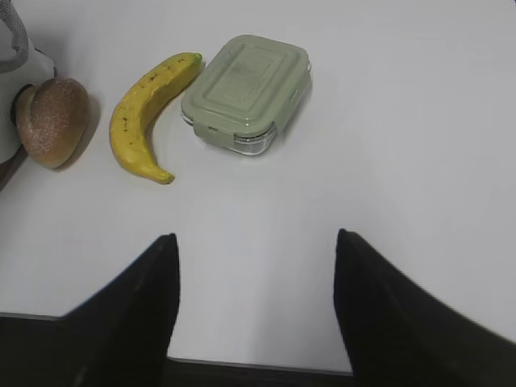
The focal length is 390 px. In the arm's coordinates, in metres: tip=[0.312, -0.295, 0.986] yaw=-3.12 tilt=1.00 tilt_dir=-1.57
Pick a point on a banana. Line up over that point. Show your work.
Banana: pixel (145, 117)
Spot straight below the gripper: (244, 366)
Gap right in the image ≈ -0.111 m
Gap up in the image ≈ 0.252 m
Image right, in the arm's axes = (cos(yaw), sin(yaw)) = (cos(-3.12), sin(-3.12)) = (-1.000, -0.022)
Image up, in the arm's axes = (-sin(yaw), cos(yaw)) = (0.022, -1.000)
Move = gap right × image right + gap up × image up = -0.111 × (-1.000, -0.022) + 0.252 × (0.022, -1.000) = (0.117, -0.250) m
Target = tip + move = (0.312, -0.295) + (0.117, -0.250) = (0.429, -0.545) m
Distance to move = √(0.117² + (-0.250)²) = 0.276 m
Lined up to begin with (within 0.02 m)? 0.276 ≥ 0.02, so no
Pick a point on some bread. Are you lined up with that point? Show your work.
Bread: pixel (50, 120)
Spot straight below the gripper: (244, 366)
Gap right in the image ≈ -0.192 m
Gap up in the image ≈ 0.220 m
Image right, in the arm's axes = (cos(yaw), sin(yaw)) = (cos(-3.12), sin(-3.12)) = (-1.000, -0.022)
Image up, in the arm's axes = (-sin(yaw), cos(yaw)) = (0.022, -1.000)
Move = gap right × image right + gap up × image up = -0.192 × (-1.000, -0.022) + 0.220 × (0.022, -1.000) = (0.197, -0.216) m
Target = tip + move = (0.312, -0.295) + (0.197, -0.216) = (0.509, -0.511) m
Distance to move = √(0.197² + (-0.216)²) = 0.292 m
Lined up (within 0.02 m)? 0.292 ≥ 0.02, so no
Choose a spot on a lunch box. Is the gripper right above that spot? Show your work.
Lunch box: pixel (246, 93)
Spot straight below the gripper: (244, 366)
Gap right in the image ≈ 0.000 m
Gap up in the image ≈ 0.240 m
Image right, in the arm's axes = (cos(yaw), sin(yaw)) = (cos(-3.12), sin(-3.12)) = (-1.000, -0.022)
Image up, in the arm's axes = (-sin(yaw), cos(yaw)) = (0.022, -1.000)
Move = gap right × image right + gap up × image up = 0.000 × (-1.000, -0.022) + 0.240 × (0.022, -1.000) = (0.005, -0.240) m
Target = tip + move = (0.312, -0.295) + (0.005, -0.240) = (0.317, -0.535) m
Distance to move = √(0.005² + (-0.240)²) = 0.240 m
Lined up (within 0.02 m)? 0.240 ≥ 0.02, so no
